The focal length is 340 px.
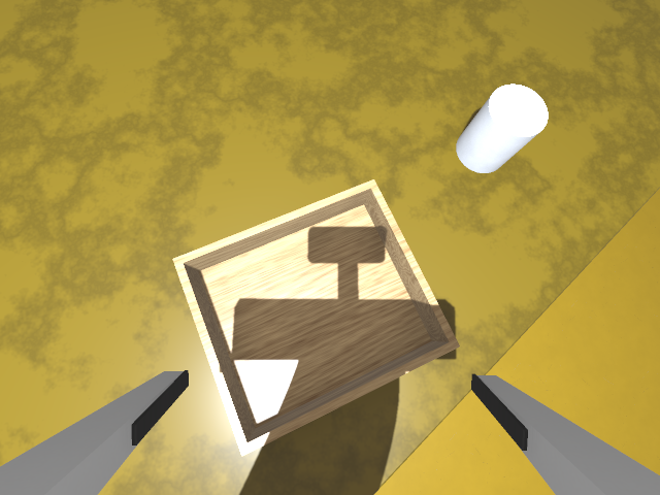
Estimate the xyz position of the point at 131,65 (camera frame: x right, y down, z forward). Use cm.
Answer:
(-24.3, -22.3, 41.3)

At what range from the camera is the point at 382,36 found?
44.7cm

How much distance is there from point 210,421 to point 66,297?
19.3 centimetres

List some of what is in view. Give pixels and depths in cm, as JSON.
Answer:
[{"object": "tray", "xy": [310, 312], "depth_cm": 34.9}, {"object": "cylinder", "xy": [501, 128], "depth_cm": 33.1}]

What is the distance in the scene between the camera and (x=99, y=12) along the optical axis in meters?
0.430

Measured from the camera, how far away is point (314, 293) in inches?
13.93

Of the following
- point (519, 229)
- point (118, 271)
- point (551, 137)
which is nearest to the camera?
point (118, 271)

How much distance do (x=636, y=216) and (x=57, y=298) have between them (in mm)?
1620

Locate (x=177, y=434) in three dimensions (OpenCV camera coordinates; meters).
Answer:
(-0.143, 0.176, 0.316)

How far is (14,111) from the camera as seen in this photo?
38.8 centimetres

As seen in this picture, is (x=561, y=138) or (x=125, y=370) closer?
(x=125, y=370)

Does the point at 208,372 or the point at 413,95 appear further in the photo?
the point at 413,95

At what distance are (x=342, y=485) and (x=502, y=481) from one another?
919 millimetres

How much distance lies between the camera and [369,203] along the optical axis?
1.187 ft

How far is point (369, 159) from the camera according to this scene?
400 mm

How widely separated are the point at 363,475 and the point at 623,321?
1211mm

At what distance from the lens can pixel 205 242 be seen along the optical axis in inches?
14.31

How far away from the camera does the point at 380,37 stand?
17.57 inches
